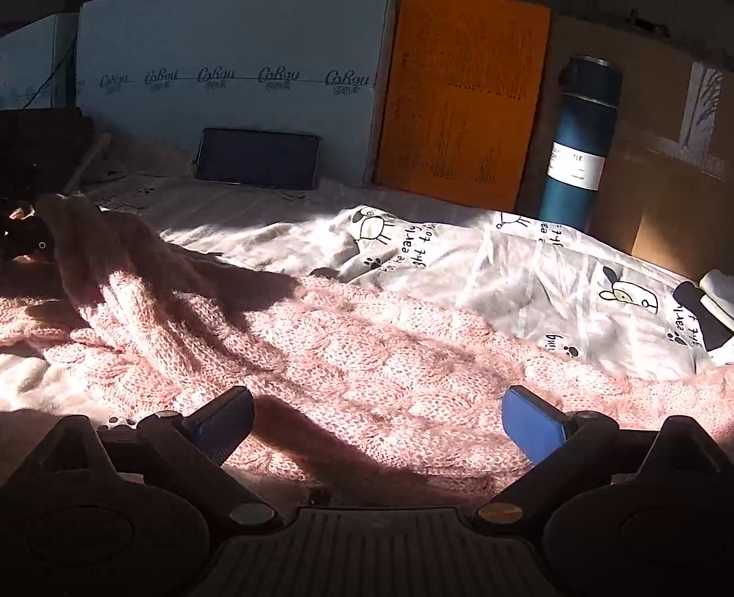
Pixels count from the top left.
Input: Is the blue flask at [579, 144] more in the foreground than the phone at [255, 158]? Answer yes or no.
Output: Yes
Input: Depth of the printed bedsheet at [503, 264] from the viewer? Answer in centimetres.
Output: 33.7 cm or so.
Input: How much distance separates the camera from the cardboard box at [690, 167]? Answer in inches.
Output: I'd estimate 15.3 in.
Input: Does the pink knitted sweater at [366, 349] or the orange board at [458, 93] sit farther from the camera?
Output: The orange board, it's more distant.
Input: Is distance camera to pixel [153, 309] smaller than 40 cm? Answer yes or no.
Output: Yes
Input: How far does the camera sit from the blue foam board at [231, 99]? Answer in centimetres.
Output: 48.9 cm or so.
